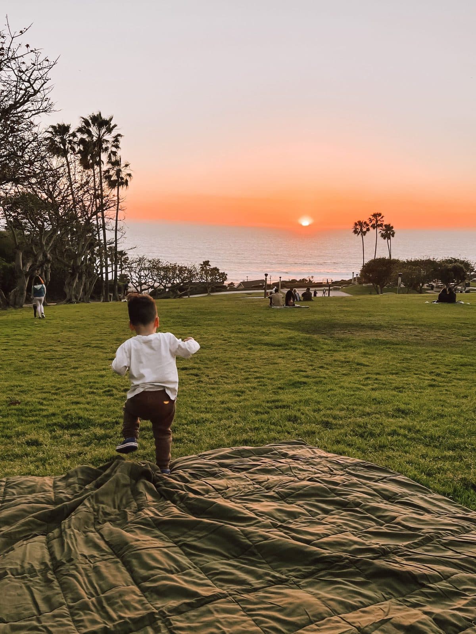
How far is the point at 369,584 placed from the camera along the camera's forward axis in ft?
8.58

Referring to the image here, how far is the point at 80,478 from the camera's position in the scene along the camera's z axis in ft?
13.3

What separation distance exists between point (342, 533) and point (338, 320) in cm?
1600

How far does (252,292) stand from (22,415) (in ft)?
136

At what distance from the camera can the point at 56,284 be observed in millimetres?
50844

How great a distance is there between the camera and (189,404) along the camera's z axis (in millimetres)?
7441

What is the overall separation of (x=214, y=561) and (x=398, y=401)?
548 centimetres

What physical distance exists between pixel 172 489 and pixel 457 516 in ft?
7.43

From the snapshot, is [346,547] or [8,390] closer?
[346,547]

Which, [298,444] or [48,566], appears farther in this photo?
[298,444]

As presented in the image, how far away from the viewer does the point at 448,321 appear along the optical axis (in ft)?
60.0

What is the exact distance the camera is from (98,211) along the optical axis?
29.4 metres

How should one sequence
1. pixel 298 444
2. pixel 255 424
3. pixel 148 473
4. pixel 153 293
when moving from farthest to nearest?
pixel 153 293
pixel 255 424
pixel 298 444
pixel 148 473

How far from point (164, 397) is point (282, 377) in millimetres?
5252

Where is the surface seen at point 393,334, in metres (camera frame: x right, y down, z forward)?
(5.20, 0.59, 15.28)

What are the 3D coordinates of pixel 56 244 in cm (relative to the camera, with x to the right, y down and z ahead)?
(-1421, -566, 3572)

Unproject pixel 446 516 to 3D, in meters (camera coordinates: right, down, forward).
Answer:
(1.62, 1.55, 3.54)

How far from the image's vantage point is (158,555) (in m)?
2.90

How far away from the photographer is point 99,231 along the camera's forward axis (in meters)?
41.3

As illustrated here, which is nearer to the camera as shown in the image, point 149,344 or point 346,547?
point 346,547

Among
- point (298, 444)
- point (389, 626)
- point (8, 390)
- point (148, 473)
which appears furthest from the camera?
point (8, 390)

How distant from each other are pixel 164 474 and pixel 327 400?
415 cm

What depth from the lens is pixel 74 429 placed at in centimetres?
630
